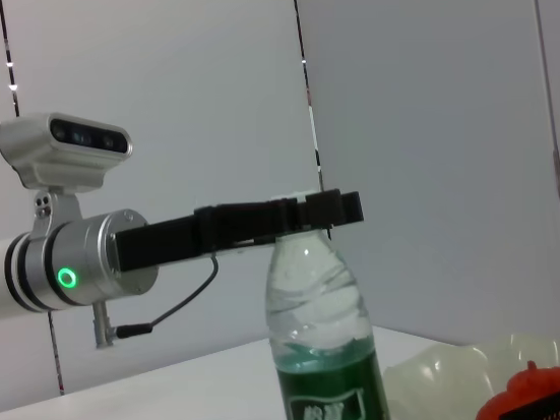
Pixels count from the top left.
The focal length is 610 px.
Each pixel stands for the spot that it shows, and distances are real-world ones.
**Question:** What is the Euclidean distance between the point at 391,286 and the point at 168,15?
**Answer:** 47.7 cm or so.

**Question:** I'm trying to tell which is farther from the camera, the point at 428,1 or the point at 168,15.
**Answer:** The point at 168,15 lies farther out.

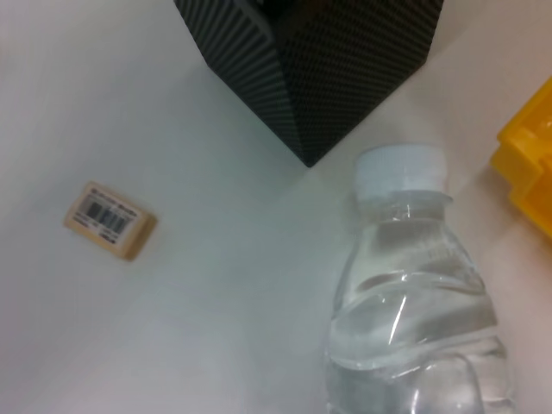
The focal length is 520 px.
**Question:** What is the Euclidean distance between the point at 73,304 and the point at 234,116?
**Answer:** 10.7 cm or so.

